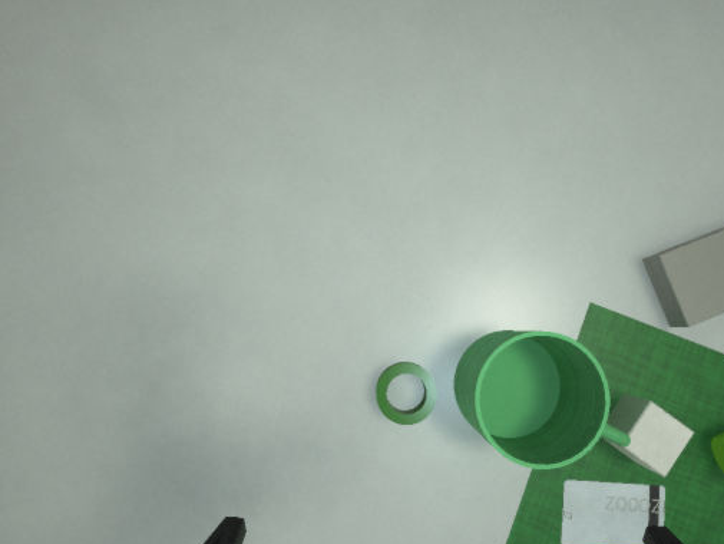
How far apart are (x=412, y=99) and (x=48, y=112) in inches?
12.06

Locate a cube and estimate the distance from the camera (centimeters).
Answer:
(648, 434), 34.6 centimeters

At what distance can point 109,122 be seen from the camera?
1.394ft

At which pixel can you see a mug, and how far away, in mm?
(535, 396), 387 mm

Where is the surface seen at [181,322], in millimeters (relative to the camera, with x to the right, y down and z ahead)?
(-148, 42, 404)

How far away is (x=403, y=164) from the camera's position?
416 millimetres

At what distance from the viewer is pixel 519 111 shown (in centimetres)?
42.0

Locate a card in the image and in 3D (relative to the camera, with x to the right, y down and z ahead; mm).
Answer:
(610,514), at (207, 201, 378)

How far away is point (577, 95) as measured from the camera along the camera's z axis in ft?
1.379

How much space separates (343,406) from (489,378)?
124 mm

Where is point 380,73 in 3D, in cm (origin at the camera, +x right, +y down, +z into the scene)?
(1.7, -17.0, 42.6)

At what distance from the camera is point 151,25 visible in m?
0.434

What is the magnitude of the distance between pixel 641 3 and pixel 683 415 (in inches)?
14.33

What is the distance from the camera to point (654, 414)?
347 mm

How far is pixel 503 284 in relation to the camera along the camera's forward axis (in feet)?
1.320

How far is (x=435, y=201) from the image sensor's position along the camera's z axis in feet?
1.351
